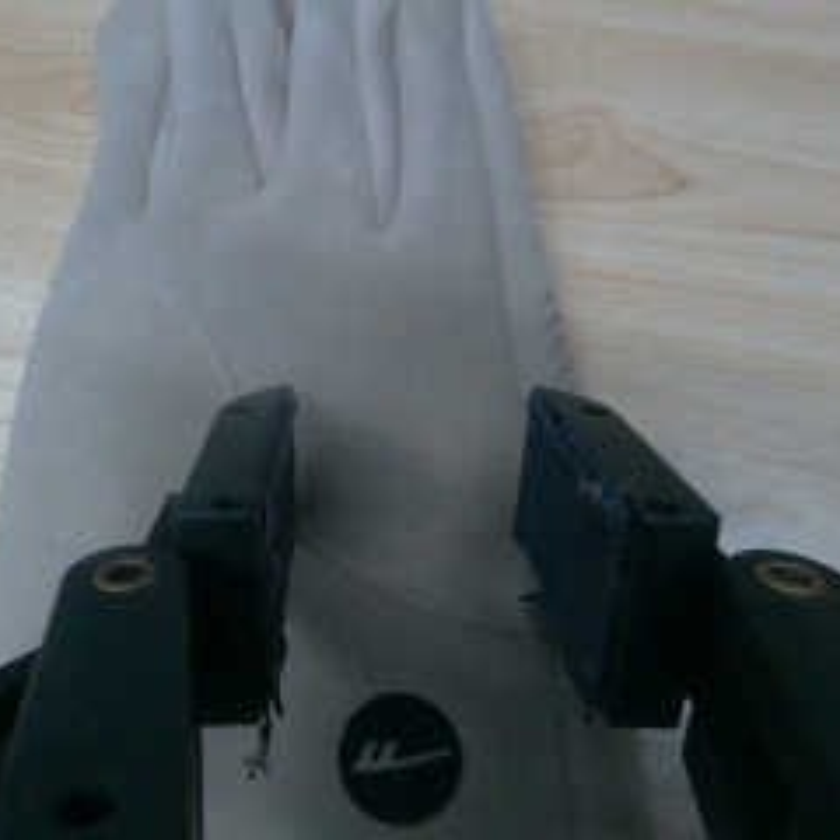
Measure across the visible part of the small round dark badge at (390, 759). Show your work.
Physical size ≈ 1.3 cm
Endpoints: (341, 759), (460, 759)
Apparent size = 460 − 341 = 119 px
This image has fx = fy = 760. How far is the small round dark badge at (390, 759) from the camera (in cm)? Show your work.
Distance from the camera = focal length × physical size ÷ apparent size = 760 × 1.3 ÷ 119 = 8.3 cm
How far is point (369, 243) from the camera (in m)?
0.125
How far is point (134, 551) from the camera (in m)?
0.072
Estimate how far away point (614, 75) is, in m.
0.160
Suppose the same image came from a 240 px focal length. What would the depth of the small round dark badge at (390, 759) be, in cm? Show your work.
Distance from the camera = focal length × physical size ÷ apparent size = 240 × 1.3 ÷ 119 = 2.6 cm
